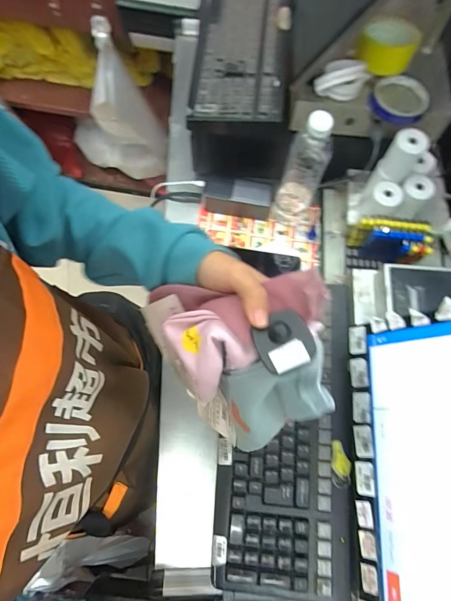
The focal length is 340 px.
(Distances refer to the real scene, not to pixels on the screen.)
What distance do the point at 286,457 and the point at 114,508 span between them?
9.90 inches

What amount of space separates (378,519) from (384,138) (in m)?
0.58

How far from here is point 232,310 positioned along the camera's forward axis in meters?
0.26

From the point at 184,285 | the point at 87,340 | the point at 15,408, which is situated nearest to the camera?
the point at 15,408

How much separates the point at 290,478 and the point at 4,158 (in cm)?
42.8

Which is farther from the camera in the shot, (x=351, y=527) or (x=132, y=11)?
(x=132, y=11)

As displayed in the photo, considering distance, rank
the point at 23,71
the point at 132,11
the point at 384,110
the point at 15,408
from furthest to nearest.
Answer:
the point at 23,71, the point at 132,11, the point at 384,110, the point at 15,408

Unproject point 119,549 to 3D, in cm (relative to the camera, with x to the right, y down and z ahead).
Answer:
(-21.6, 51.4, 63.9)

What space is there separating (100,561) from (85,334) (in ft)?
1.80

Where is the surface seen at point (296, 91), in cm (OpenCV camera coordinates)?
(10.8, -30.8, 54.0)

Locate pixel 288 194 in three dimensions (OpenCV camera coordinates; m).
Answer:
(0.122, -0.195, 0.667)

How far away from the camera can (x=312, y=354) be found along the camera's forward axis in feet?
0.77

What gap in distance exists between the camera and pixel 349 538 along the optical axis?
367 millimetres

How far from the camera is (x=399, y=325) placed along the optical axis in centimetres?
36.1

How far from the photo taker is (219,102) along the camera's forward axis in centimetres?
59.9

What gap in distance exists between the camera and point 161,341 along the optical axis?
35.8cm

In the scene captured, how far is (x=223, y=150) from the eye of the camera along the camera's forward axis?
0.66 metres

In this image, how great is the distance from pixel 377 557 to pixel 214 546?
184 millimetres

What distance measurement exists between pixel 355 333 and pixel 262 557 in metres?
0.28

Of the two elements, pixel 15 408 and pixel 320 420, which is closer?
pixel 15 408

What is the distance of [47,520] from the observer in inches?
10.21

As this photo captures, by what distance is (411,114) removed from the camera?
0.54 meters

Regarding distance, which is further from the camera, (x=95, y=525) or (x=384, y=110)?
(x=384, y=110)
